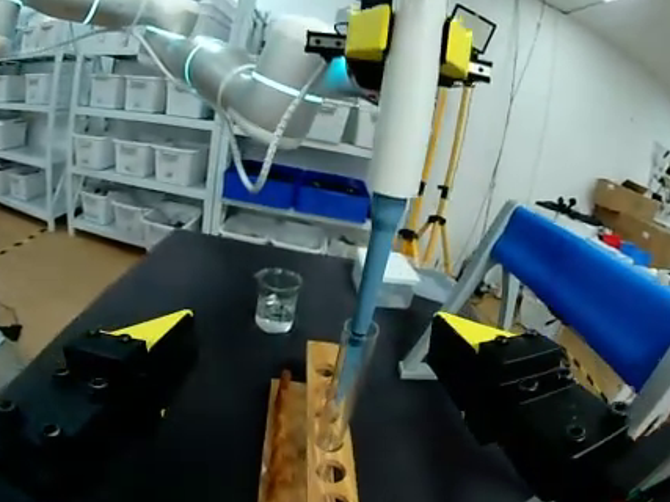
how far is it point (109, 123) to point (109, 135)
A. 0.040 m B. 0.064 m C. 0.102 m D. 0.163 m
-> C
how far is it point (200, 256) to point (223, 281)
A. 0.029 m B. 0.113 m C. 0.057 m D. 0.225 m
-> B
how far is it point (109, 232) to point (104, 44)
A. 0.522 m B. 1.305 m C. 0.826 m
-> B
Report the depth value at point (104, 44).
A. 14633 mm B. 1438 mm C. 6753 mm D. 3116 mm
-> B
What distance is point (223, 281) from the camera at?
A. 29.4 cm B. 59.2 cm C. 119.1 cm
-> B
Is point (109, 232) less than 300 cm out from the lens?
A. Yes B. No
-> A
